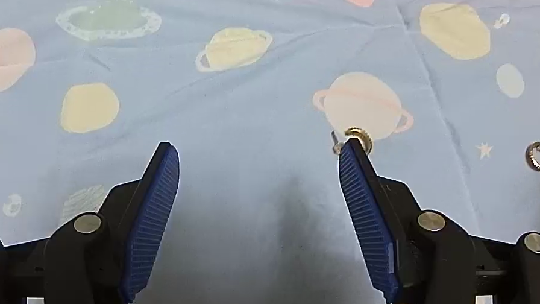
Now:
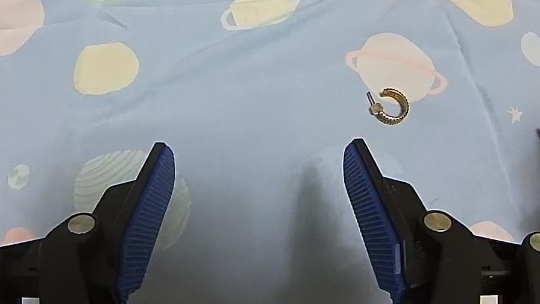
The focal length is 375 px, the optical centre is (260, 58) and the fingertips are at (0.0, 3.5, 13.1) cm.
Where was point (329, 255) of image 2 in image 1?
[298, 281]
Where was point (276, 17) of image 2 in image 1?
[248, 58]
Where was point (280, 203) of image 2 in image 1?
[252, 234]
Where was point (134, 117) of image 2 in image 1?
[115, 153]
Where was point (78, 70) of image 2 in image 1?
[65, 109]
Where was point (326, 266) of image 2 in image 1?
[294, 291]
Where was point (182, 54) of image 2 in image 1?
[159, 95]
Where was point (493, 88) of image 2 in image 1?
[462, 124]
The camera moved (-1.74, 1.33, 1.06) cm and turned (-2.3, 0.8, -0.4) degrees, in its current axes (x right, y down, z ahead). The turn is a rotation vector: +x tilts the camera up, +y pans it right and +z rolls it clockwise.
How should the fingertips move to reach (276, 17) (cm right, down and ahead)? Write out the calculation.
Match in image 1: (248, 58)
Lens distortion: small
Corrected for the turn = (248, 58) rotated by (2.3, -0.8, 0.4) degrees = (243, 43)
Parallax in x = 243 - 276 = -33 px
Pixels from centre = 243 - 260 = -17 px
Depth = (focal length * move right - pixels from centre * move ahead) / parallax = (375 * (-1.74) - (-17) * 1.06) / (-33) = (-652.5 - (-18.02)) / (-33) = -634.48 / (-33) = 19.2 cm
Right of the camera = (x - centre x) * depth / focal length = (276 - 260) * 19.2 / 375 = 0.8 cm
Down from the camera = (y - centre y) * depth / focal length = (17 - 58) * 19.2 / 375 = -2.1 cm
Offset = (right, down, depth) - fingertips = (0.8, -2.1, 19.2) - (0.0, 3.5, 13.1) = (0.8, -5.6, 6.1) cm
Between the fingers? no
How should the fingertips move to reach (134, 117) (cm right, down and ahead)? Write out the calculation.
Match in image 1: (115, 153)
Lens distortion: too large to triangulate
Depth by eye ~ 16.1 cm
Right of the camera ~ -5.7 cm
Down from the camera ~ 2.7 cm
Offset = (right, down, depth) - fingertips = (-5.7, 2.7, 16.1) - (0.0, 3.5, 13.1) = (-5.7, -0.8, 3.0) cm
Between the fingers? no
